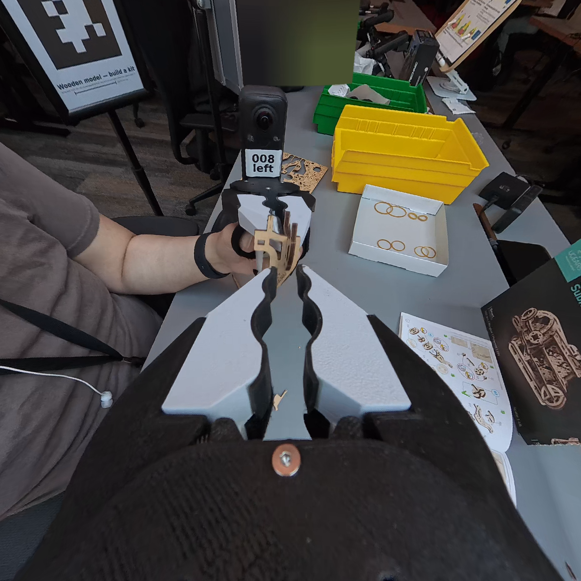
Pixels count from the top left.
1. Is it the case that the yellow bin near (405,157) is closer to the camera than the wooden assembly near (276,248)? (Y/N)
N.
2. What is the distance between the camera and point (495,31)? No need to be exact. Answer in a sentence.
In this image, the depth of point (495,31) is roughly 289cm.
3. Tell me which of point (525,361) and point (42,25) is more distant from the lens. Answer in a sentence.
Between point (525,361) and point (42,25), the greater distance from the camera belongs to point (42,25).
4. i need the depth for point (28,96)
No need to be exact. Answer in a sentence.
From the viewpoint of this photo, point (28,96) is 187cm away.
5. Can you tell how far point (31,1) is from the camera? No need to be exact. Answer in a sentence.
Seen from the camera, point (31,1) lies at a depth of 46cm.
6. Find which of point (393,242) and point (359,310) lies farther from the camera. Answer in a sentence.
Of point (393,242) and point (359,310), the more remote from the camera is point (393,242).
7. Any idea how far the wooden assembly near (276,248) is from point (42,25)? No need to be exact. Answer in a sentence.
The distance of the wooden assembly near (276,248) from point (42,25) is about 76cm.
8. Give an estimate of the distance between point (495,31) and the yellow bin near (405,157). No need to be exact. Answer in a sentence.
The Euclidean distance from point (495,31) to the yellow bin near (405,157) measures 431cm.
